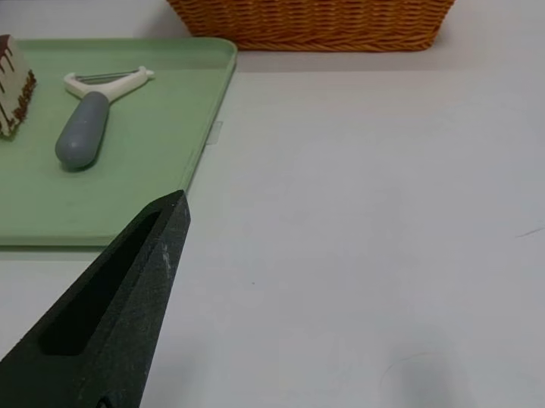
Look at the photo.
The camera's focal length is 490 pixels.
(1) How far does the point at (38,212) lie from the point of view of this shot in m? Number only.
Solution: 0.306
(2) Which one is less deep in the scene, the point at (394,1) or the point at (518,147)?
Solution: point at (518,147)
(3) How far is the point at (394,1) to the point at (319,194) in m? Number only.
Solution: 0.209
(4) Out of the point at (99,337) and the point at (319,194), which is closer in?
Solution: point at (99,337)
